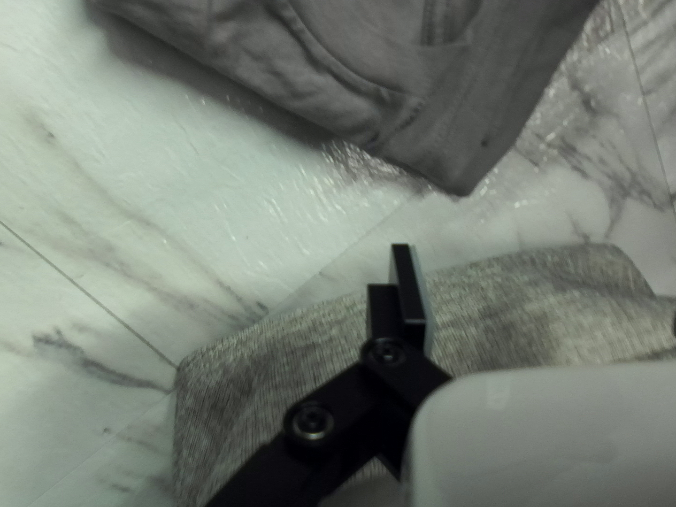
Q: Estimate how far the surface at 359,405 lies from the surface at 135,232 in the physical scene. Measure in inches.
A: 6.5
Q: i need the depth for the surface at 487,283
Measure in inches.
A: 9.5
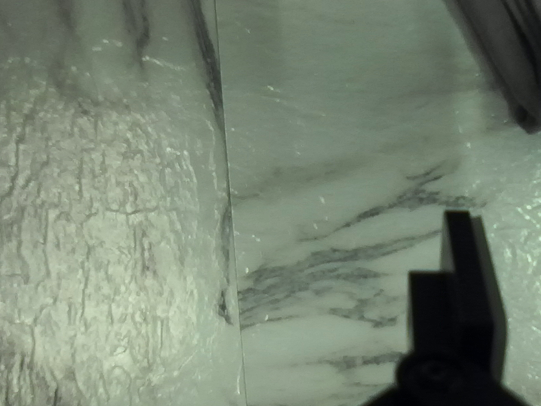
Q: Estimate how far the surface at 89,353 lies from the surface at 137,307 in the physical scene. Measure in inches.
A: 1.0
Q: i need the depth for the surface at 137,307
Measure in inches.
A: 9.9
